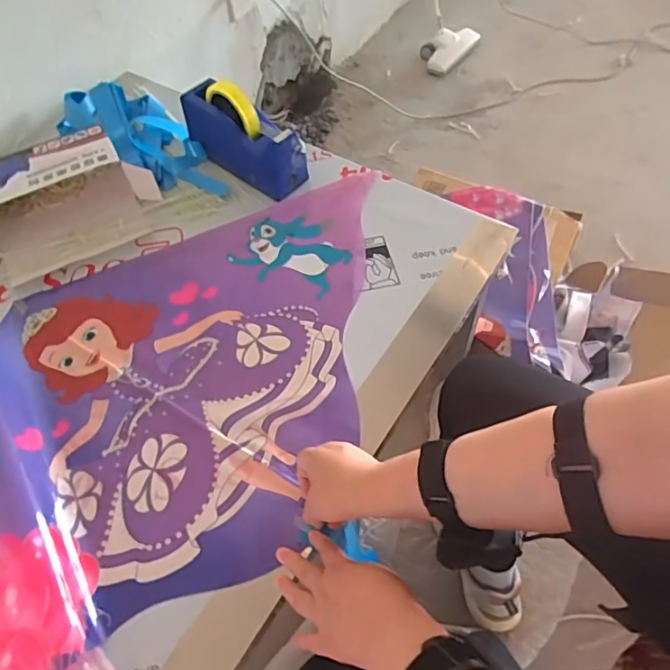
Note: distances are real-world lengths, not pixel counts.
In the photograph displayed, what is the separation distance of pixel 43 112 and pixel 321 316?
655mm

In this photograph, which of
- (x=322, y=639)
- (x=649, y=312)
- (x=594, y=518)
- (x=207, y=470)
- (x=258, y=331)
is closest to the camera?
(x=594, y=518)

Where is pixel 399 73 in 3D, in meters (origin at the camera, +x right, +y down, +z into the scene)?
(0.195, -0.794, 1.641)

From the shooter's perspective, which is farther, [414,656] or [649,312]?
[649,312]

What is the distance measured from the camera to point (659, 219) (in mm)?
1293

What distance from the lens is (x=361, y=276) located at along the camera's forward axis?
0.728 m

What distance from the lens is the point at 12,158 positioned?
76.9 centimetres

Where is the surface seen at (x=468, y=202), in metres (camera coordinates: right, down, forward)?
(0.300, -0.298, 1.216)

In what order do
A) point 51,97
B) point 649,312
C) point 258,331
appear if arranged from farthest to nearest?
point 649,312
point 51,97
point 258,331

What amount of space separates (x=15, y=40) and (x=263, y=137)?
1.610 feet

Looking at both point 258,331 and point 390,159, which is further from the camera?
point 390,159

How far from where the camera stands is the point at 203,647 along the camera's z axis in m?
0.508

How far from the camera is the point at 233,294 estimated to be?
0.722 meters

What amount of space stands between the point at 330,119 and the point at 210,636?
1.382m

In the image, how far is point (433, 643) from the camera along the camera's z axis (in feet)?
1.197

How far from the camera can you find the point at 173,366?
67.2 centimetres

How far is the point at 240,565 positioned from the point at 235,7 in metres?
1.155

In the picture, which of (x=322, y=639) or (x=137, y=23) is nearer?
(x=322, y=639)

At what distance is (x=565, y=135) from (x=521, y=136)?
0.116 m

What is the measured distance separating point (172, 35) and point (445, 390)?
94.5 centimetres

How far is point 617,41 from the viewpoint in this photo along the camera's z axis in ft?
5.362

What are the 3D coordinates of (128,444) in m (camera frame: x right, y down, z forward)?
(-0.236, 0.125, 0.617)

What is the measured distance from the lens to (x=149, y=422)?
629 mm
